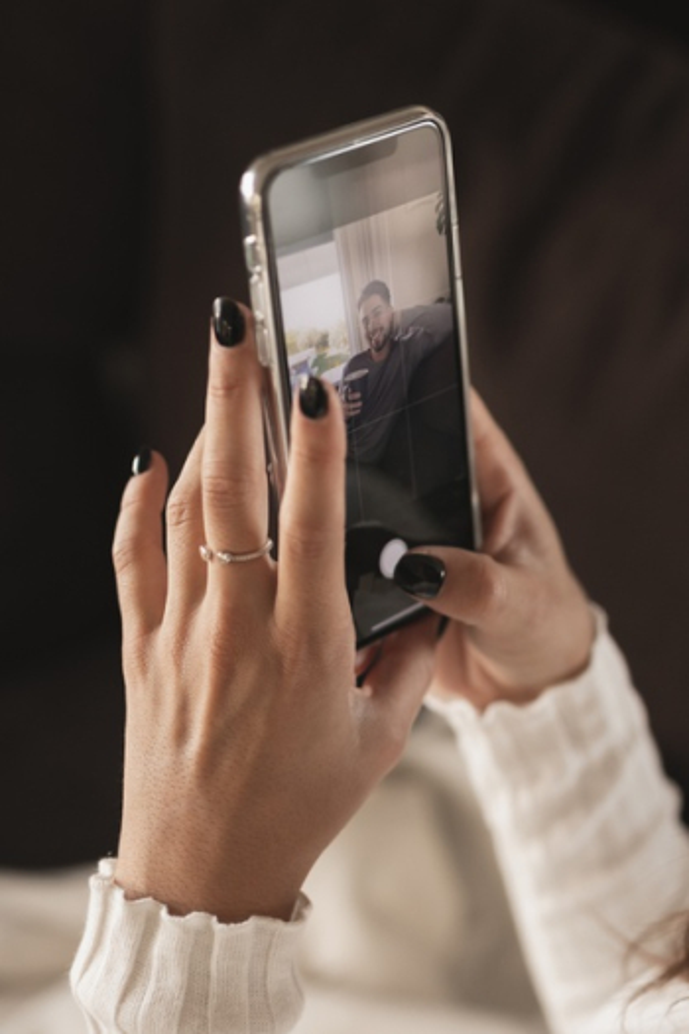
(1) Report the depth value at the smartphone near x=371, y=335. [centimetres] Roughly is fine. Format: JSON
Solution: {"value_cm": 51}
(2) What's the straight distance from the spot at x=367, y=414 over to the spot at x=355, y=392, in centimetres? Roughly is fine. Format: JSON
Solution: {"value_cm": 1}
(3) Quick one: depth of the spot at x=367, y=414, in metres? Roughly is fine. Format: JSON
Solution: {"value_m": 0.52}
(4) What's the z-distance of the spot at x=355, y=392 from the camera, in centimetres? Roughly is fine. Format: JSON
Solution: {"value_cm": 51}
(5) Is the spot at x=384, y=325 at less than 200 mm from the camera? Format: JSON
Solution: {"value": false}
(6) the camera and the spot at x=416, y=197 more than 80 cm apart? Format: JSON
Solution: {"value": false}
